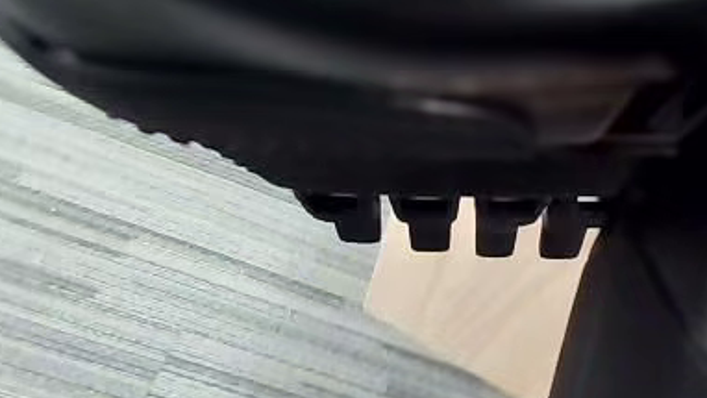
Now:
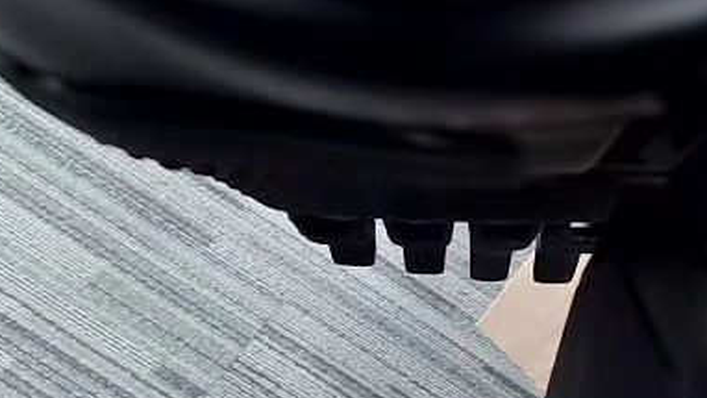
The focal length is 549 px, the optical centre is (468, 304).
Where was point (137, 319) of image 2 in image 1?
[43, 379]
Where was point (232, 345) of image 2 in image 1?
[141, 381]
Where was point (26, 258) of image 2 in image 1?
out of view
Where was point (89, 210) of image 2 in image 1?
out of view
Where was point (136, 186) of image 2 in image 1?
[10, 258]
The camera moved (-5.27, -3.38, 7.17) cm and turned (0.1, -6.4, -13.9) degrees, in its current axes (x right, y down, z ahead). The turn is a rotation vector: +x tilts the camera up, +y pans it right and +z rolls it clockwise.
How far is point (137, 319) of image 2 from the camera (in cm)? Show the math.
In image 1: (43, 379)
Lens distortion: small
Without the rotation = (43, 379) rotated by (-0.1, 6.4, 13.9) degrees = (128, 285)
Shift in y = 285 - 319 = -34 px
Pixels from centre = 285 - 304 = -19 px
Depth = (focal length · move down - pixels from centre · move ahead) / shift = (549 · (-3.38) - (-19) · 7.17) / (-34) = (-1855.62 - (-136.23)) / (-34) = -1719.39 / (-34) = 50.6 cm
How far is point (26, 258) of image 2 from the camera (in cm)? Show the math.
In image 1: out of view, so can't triangulate
Depth by eye ≈ 49.8 cm
